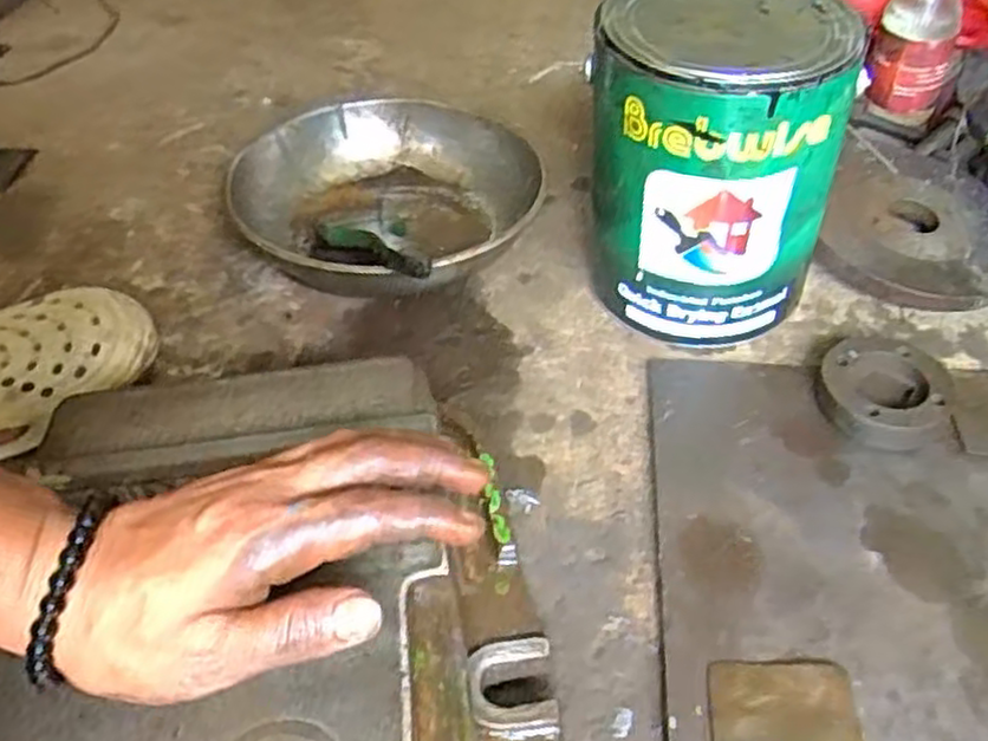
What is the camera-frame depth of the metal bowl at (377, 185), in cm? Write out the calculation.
Opposite edges: (224, 204), (545, 187)
Physical size across the line of sight ≈ 26.0 cm
Apparent size = √((545 − 224)² + (204 − 187)²) = 321 px
Focal length ≈ 860 px
Distance from the camera = focal length × physical size ÷ apparent size = 860 × 26.0 ÷ 321 = 69.7 cm
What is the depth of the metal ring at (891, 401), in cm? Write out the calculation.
Opposite edges: (814, 395), (952, 395)
Physical size across the line of sight ≈ 8.8 cm
Apparent size = 952 − 814 = 138 px
Distance from the camera = focal length × physical size ÷ apparent size = 860 × 8.8 ÷ 138 = 54.8 cm
